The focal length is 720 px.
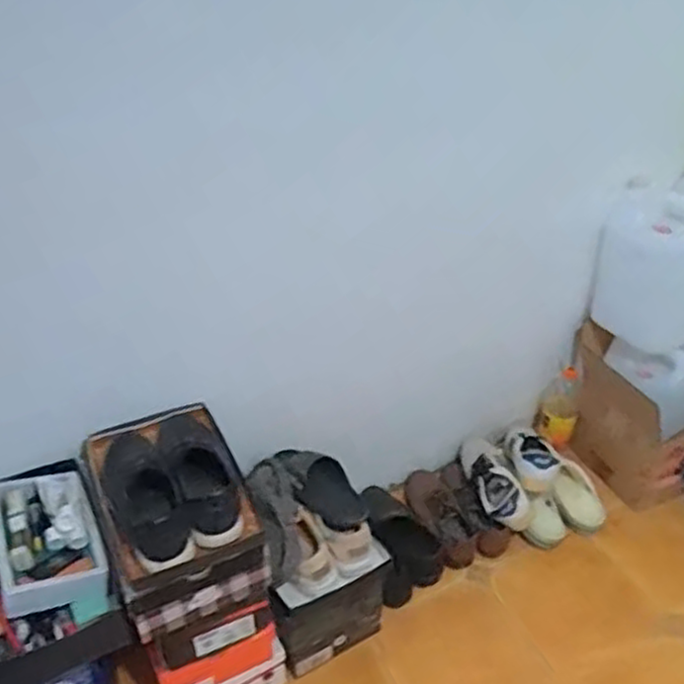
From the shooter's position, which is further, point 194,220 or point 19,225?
point 194,220

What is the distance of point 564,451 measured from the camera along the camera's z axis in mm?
1890

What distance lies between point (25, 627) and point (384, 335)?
0.85 meters

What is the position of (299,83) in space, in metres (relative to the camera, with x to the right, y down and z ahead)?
(-0.053, -0.324, 0.907)

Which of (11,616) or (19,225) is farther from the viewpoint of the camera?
(11,616)

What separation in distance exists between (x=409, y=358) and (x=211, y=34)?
1.05 meters

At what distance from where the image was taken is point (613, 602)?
61.68 inches

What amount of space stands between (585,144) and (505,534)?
874 millimetres

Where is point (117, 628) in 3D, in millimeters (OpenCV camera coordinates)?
(-334, 426, 1076)

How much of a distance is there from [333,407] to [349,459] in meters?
0.17

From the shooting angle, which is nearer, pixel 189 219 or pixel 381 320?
pixel 189 219

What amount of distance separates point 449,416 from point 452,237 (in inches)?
19.68

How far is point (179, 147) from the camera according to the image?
0.85m

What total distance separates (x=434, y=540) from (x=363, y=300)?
565mm

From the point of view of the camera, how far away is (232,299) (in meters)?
1.27

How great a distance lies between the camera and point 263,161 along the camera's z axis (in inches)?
39.03

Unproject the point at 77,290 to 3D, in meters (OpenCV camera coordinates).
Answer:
(-0.391, -0.077, 1.070)

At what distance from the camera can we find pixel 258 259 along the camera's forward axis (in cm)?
121.6

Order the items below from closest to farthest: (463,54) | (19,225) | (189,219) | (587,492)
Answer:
(19,225) < (189,219) < (463,54) < (587,492)

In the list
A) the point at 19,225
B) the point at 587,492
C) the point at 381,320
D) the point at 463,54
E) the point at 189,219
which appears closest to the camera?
the point at 19,225

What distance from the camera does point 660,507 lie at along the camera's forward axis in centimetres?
174.2

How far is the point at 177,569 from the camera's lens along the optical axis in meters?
1.08

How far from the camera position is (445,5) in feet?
3.51
